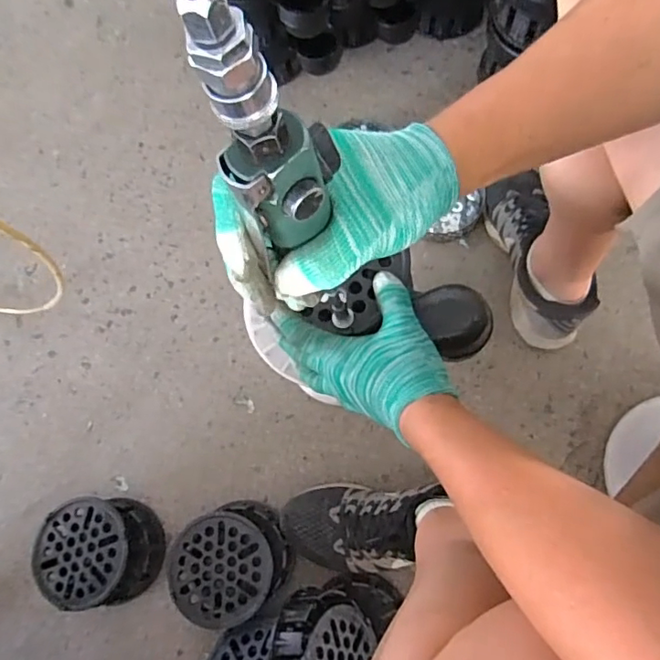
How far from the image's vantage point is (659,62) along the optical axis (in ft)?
0.888

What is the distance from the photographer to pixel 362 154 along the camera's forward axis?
0.274m

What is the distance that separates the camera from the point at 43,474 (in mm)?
746

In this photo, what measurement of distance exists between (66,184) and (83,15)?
35.6cm

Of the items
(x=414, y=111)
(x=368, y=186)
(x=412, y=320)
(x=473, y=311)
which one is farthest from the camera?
(x=414, y=111)

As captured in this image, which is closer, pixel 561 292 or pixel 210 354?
pixel 561 292

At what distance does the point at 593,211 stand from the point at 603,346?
0.303 m

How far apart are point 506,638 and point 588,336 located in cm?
55.2

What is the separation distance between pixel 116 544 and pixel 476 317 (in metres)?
0.532

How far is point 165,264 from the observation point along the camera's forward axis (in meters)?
0.827

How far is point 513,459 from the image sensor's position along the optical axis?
1.042 feet

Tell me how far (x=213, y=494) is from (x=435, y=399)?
17.69 inches

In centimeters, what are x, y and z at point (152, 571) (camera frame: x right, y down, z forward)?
(-23.5, 32.0, 68.8)

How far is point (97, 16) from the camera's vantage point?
0.971 m

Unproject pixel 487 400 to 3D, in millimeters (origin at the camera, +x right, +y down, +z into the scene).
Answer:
(221, 99, 729)

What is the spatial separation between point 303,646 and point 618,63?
58.0 cm

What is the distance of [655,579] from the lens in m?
0.222

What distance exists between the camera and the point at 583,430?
0.710 m

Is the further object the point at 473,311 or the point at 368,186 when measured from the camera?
the point at 473,311

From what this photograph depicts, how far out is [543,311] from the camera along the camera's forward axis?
0.676 meters

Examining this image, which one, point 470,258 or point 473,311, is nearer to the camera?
point 473,311

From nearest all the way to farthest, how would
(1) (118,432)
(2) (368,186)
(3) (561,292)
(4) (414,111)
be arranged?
1. (2) (368,186)
2. (3) (561,292)
3. (1) (118,432)
4. (4) (414,111)

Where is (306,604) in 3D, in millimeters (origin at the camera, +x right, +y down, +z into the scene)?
(-26, 309, 586)
